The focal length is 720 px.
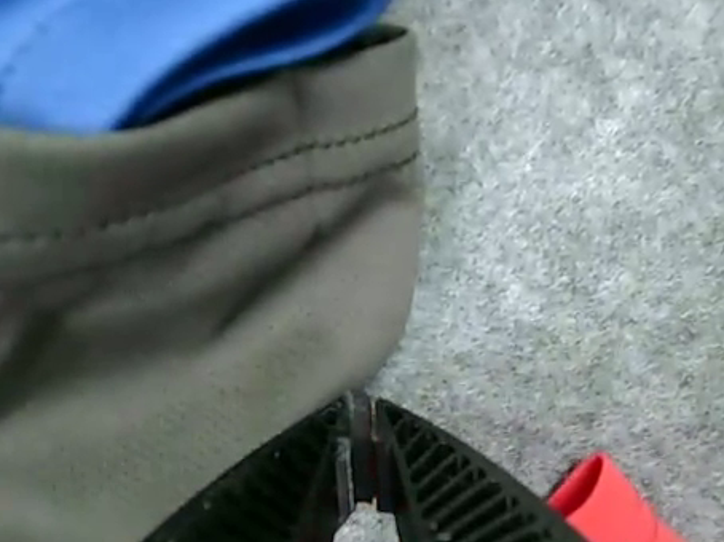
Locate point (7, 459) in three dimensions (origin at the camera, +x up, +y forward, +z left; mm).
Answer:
(-28, 109, 52)

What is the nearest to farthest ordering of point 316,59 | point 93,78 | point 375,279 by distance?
point 93,78
point 316,59
point 375,279

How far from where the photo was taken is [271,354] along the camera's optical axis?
120 mm

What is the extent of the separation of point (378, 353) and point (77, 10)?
0.236 ft

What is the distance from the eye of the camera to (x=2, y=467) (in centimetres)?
10.9

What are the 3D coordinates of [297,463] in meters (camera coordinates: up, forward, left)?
(-0.029, 0.110, 0.010)

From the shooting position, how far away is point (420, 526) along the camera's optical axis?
97 millimetres

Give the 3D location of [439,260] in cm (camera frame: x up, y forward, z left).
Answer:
(0.2, 14.2, -1.5)

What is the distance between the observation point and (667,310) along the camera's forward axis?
0.486ft

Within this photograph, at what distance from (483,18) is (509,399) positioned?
75 millimetres

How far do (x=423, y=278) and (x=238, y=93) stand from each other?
6.5 cm

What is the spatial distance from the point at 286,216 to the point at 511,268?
0.056 metres

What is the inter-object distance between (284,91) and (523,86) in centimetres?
5.9

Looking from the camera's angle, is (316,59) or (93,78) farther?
(316,59)

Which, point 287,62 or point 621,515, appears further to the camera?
point 621,515

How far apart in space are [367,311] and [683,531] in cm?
9.6

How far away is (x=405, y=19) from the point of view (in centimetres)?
13.1

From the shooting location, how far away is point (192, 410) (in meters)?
0.116

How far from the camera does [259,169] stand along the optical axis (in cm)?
9.8

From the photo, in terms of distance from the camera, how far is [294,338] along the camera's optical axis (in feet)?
0.396

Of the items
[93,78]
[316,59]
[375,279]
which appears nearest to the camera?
[93,78]

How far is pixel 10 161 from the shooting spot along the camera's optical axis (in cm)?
7.1
